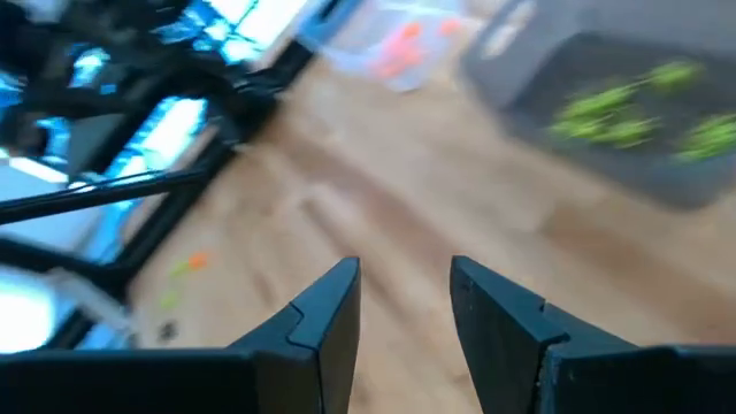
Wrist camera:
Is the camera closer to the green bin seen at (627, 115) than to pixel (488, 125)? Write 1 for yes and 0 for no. 1
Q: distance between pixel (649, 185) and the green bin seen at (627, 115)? 6.2cm
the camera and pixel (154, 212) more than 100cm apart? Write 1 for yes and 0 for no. 0
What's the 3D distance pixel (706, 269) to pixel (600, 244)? 5.9cm
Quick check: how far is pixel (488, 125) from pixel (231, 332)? 37.0cm
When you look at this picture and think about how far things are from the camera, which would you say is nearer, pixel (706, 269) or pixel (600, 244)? pixel (706, 269)
